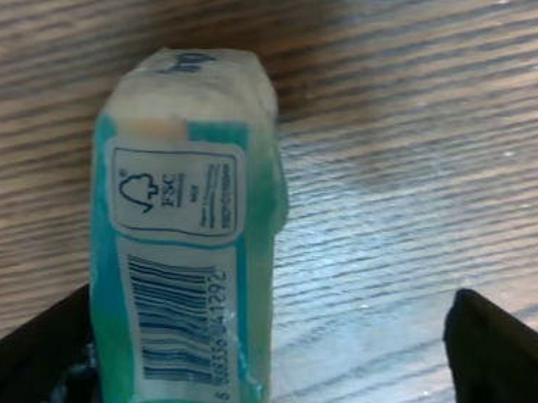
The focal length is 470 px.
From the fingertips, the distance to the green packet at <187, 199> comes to 1.5 in.
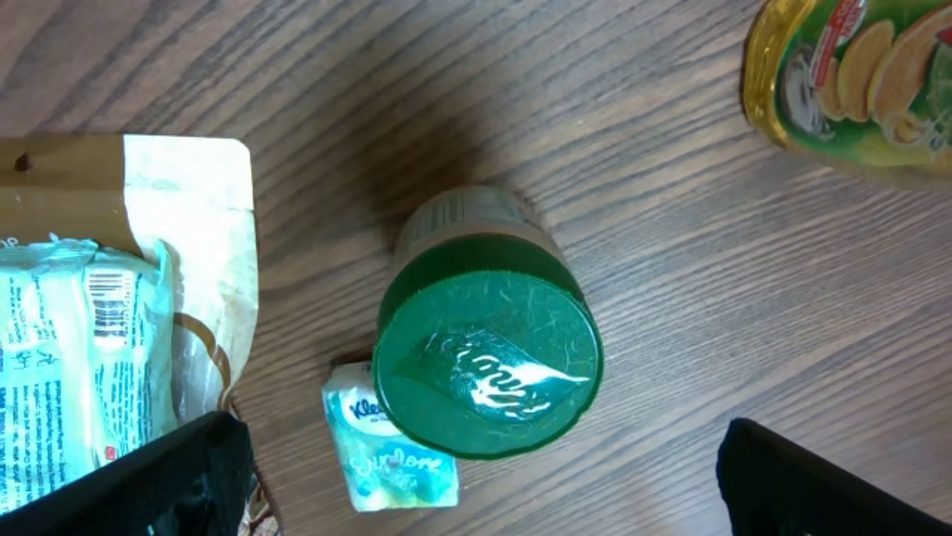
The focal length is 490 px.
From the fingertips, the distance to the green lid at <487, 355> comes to 1.5 in.
